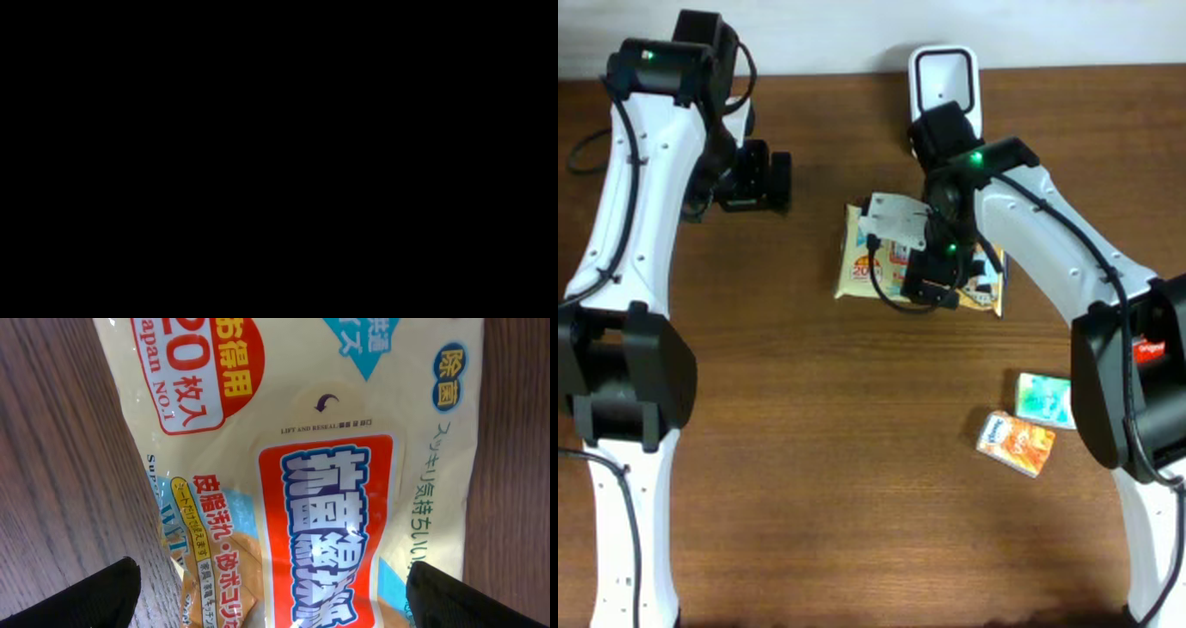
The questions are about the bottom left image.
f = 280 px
Length of the straight line joining the surface at (73, 483) and the surface at (379, 389)?
0.135 metres

Depth reading at the surface at (59, 457)?
0.116 metres

Camera-to-surface at (379, 389) range?
0.114 metres

Guess how far the surface at (70, 431) is from the lens.
0.115 metres

what depth is the surface at (518, 407) at
0.128 metres

What's the distance from my viewpoint to the surface at (73, 483)?
0.119 metres

